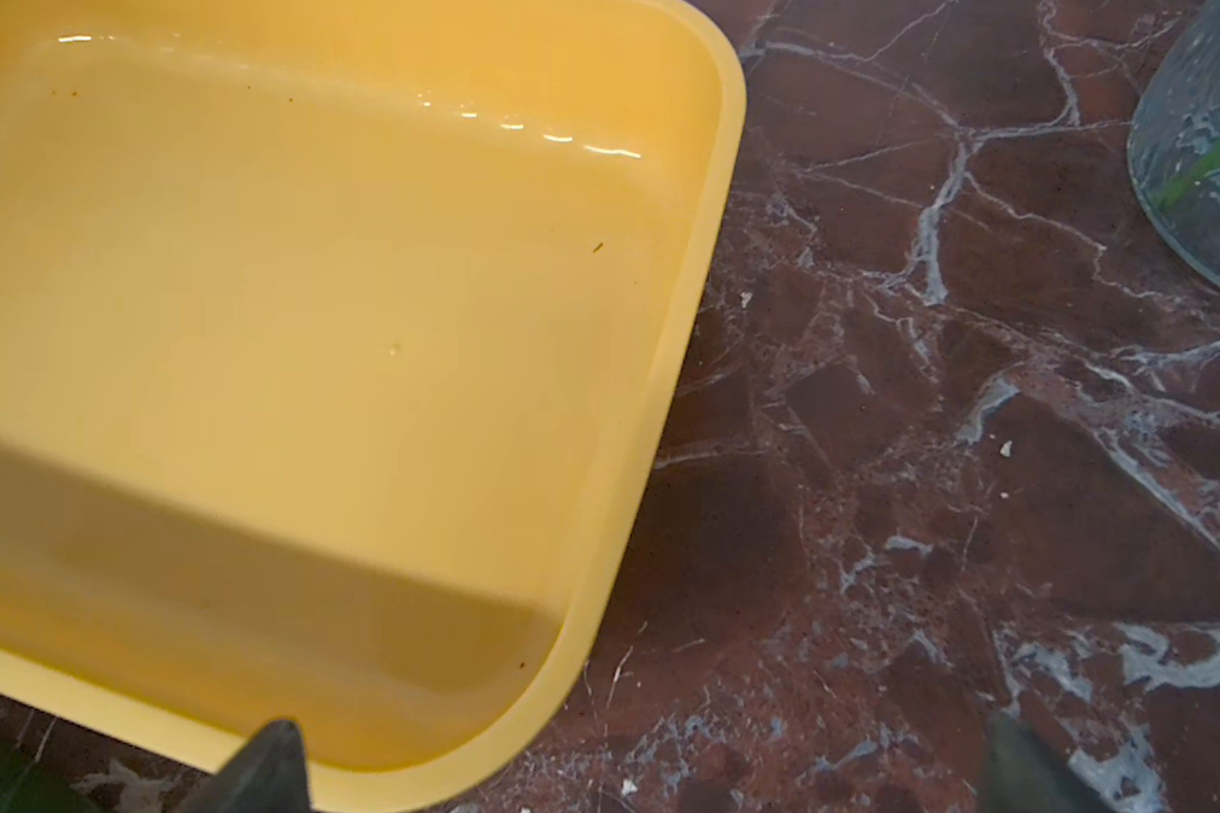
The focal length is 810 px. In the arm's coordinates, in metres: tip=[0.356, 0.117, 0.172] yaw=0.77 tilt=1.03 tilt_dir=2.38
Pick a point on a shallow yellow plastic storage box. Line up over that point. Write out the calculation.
Shallow yellow plastic storage box: pixel (121, 328)
Going straight down, the gripper lands at: (680, 808)
Gap right in the picture ≈ -0.212 m
Gap up in the picture ≈ 0.147 m
Picture right, in the arm's axes = (cos(yaw), sin(yaw)) = (cos(0.77), sin(0.77)) = (0.718, 0.696)
Picture up, in the arm's axes = (-sin(yaw), cos(yaw)) = (-0.696, 0.718)
Move = gap right * picture right + gap up * picture up = -0.212 * (0.718, 0.696) + 0.147 * (-0.696, 0.718) = (-0.255, -0.042) m
Target = tip + move = (0.356, 0.117) + (-0.255, -0.042) = (0.101, 0.075) m
Distance to move = sqrt((-0.255)^2 + (-0.042)^2) = 0.258 m
Lined up before the move (within 0.02 m)? 0.258 >= 0.02, so no
